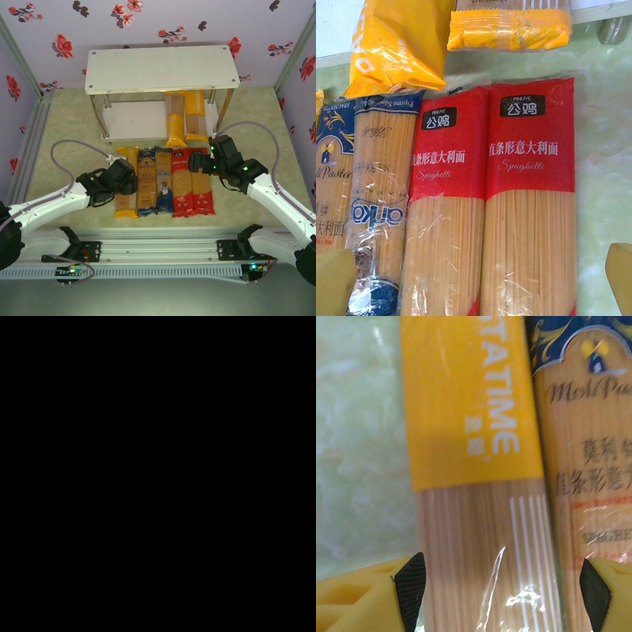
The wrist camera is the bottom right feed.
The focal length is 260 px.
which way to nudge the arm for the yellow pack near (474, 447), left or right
Left
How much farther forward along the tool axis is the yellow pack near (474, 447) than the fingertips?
Approx. 6.5 centimetres
